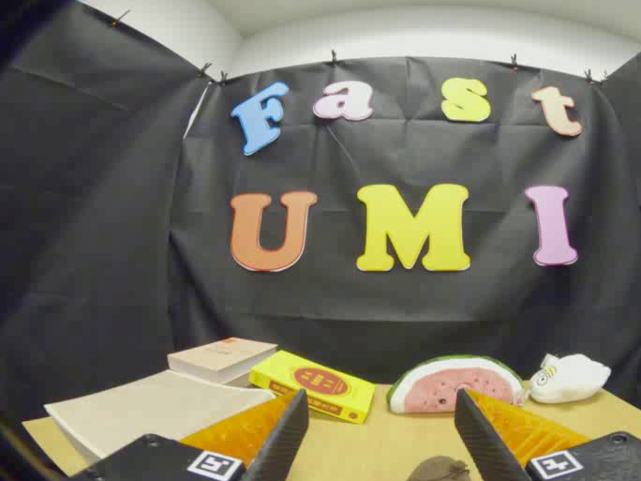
Which is the more distant of the surface at (499, 382) and the surface at (195, 294)? Answer in a sentence. The surface at (195, 294) is more distant.
Which is the more distant of the surface at (632, 176) and the surface at (368, 45)? Answer in a sentence. The surface at (368, 45) is more distant.
Which is the more distant of the surface at (493, 251) and the surface at (375, 443)? Answer in a sentence. The surface at (493, 251) is more distant.
How far into the scene is the surface at (332, 309), counting from the camera? Roughly is fine. Answer in a sentence. The surface at (332, 309) sits about 92 cm away.
What's the straight distance from the surface at (499, 382) over to the surface at (632, 176)? Roughly is fine. Tell me briefly. Around 104 cm.
Taking depth into account, what's the distance between the surface at (493, 251) and the surface at (332, 309)? Roughly is fine. Tell me briefly. Around 54 cm, point to point.
